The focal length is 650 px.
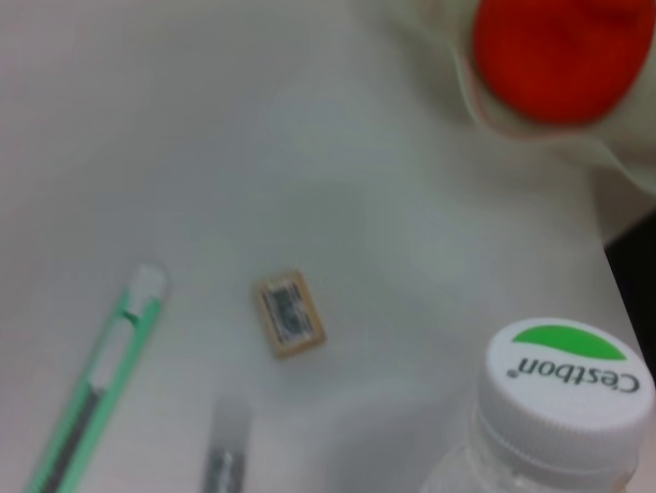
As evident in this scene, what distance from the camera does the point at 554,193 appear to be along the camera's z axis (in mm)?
314

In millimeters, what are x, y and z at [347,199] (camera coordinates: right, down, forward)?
(9, -22, 301)

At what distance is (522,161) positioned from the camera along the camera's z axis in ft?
1.043

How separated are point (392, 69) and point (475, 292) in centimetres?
12.1

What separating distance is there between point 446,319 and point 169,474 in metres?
0.131

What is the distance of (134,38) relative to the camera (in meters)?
0.317

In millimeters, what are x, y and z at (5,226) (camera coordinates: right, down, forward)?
(-137, -8, 279)

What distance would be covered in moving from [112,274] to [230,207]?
0.058m

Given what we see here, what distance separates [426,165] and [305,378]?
117 mm

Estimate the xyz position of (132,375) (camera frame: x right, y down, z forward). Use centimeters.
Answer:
(-7.9, 5.2, 26.4)

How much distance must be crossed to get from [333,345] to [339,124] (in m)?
0.108

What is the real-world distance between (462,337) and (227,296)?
104 mm

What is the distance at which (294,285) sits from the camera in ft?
0.894

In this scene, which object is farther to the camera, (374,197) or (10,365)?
(374,197)

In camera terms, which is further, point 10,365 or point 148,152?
point 148,152

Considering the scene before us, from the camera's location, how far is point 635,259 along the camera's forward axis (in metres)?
0.288

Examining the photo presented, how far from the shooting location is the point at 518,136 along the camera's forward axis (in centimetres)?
31.8

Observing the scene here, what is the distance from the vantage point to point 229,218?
0.292 m

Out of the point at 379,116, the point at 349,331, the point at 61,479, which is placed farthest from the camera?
the point at 379,116

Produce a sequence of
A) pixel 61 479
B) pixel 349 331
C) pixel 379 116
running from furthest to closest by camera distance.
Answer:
pixel 379 116 → pixel 349 331 → pixel 61 479

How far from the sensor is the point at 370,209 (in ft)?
0.986

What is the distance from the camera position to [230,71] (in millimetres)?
317

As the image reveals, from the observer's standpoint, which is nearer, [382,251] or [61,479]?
[61,479]
